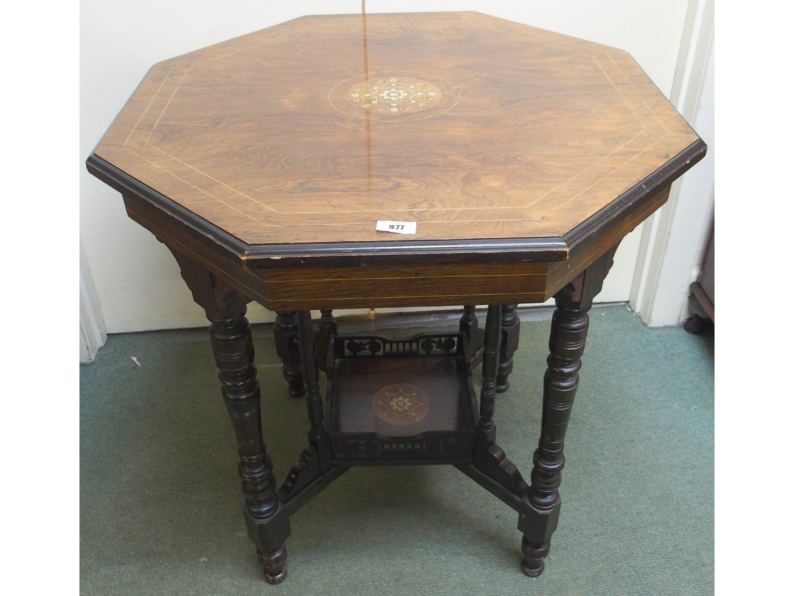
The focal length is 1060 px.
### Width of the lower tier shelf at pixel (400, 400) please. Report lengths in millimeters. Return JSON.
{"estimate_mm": 236}

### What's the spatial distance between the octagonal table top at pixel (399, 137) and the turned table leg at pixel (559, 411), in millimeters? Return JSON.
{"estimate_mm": 423}

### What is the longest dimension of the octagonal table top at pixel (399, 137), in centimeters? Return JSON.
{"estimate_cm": 74.8}

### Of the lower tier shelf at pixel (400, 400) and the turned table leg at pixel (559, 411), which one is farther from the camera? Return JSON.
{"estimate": "lower tier shelf"}

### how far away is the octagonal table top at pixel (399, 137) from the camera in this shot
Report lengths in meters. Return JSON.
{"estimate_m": 1.345}

